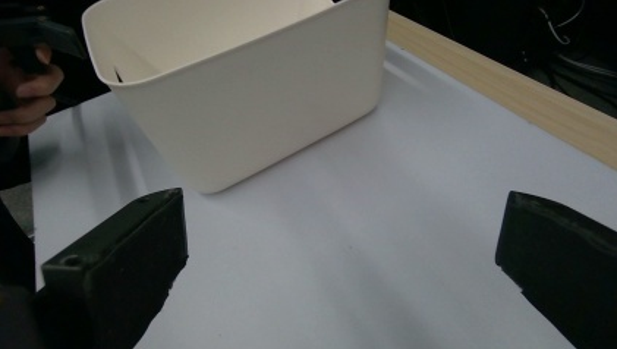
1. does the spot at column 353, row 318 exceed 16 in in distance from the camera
No.
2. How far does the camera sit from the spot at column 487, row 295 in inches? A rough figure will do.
9 in.
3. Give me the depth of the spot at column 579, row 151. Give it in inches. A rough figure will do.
12 in.
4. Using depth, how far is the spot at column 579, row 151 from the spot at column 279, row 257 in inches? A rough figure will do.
12 in.
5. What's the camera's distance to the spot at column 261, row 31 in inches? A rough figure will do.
16 in.
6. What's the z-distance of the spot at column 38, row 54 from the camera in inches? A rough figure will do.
12 in.
